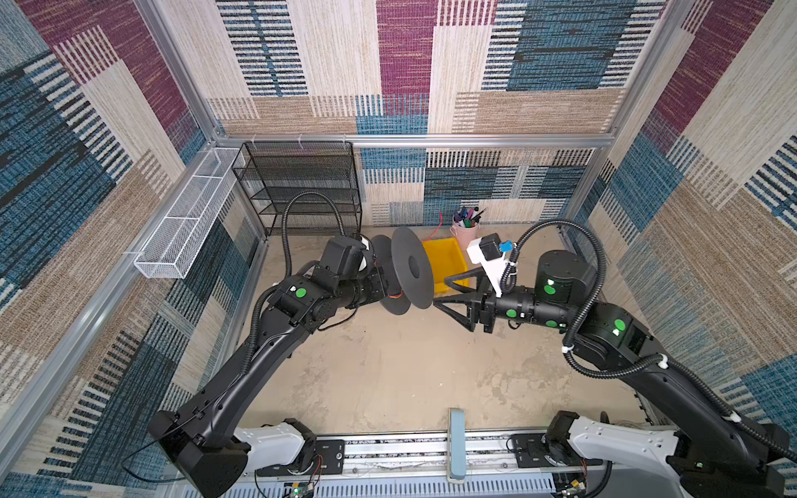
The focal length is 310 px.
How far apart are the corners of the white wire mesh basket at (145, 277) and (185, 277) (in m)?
0.08
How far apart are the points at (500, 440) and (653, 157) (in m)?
0.84
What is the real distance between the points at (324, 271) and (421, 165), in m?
0.69
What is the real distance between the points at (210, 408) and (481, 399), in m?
0.66
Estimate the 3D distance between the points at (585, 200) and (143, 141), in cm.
132.8
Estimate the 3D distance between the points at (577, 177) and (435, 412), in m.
0.93
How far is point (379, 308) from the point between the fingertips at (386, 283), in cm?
6.2
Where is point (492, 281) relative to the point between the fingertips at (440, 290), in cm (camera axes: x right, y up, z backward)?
7.1, 2.2, 7.4
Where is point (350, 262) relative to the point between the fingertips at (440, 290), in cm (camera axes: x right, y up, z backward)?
-15.3, 5.1, 3.8
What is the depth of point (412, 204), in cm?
119.9
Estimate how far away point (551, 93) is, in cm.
89.4
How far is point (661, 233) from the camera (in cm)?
81.2
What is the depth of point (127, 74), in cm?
66.5
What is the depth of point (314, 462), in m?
0.73
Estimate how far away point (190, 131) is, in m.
0.87
